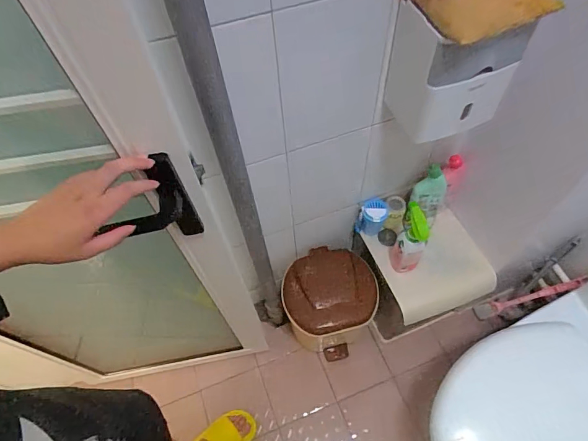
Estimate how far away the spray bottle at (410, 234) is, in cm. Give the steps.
Endpoints: (422, 209), (397, 272)
Real span ≈ 18.0 cm
Span in pixels = sqrt((422 - 397)^2 + (272 - 209)^2) = 68 px
Focal length ≈ 390 px
Depth = focal length * real span / span in pixels = 390 * 18.0 / 68 = 103.2 cm
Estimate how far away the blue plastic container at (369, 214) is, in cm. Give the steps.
Endpoints: (378, 197), (366, 235)
Real span ≈ 11.5 cm
Span in pixels = sqrt((378 - 366)^2 + (235 - 197)^2) = 40 px
Depth = focal length * real span / span in pixels = 390 * 11.5 / 40 = 112.1 cm
